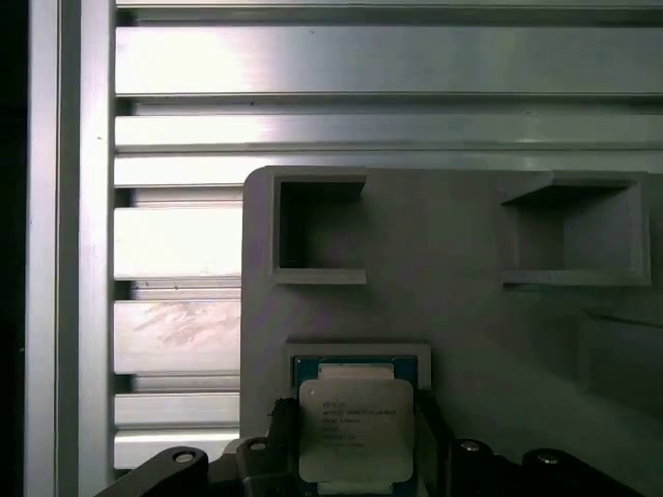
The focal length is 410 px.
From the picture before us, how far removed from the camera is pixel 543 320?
0.560ft

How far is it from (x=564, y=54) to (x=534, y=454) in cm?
16.8

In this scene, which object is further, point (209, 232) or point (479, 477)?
point (209, 232)

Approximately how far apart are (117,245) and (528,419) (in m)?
0.189

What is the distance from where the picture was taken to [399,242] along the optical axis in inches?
6.74

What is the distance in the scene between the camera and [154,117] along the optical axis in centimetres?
17.8

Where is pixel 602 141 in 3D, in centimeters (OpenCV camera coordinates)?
(12.2, -5.0, 18.1)

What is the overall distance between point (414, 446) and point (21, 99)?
0.218m

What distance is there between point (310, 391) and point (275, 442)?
0.119 feet

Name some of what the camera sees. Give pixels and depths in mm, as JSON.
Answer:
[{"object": "cpu", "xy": [354, 429], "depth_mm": 148}, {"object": "slatted aluminium worktop", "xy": [177, 243], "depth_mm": 176}, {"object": "grey tray", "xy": [456, 312], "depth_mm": 170}, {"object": "shallow framed pocket", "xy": [357, 353], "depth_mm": 157}]

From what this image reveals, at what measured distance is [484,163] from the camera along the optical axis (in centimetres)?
18.0

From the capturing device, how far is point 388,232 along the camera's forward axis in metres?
0.171

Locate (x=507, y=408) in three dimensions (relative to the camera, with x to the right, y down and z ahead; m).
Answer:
(0.074, 0.064, 0.169)

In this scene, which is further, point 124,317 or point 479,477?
point 124,317

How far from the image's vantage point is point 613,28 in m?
0.183

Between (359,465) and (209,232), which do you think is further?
(209,232)

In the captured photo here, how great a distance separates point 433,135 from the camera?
180mm

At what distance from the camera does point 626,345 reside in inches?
5.79
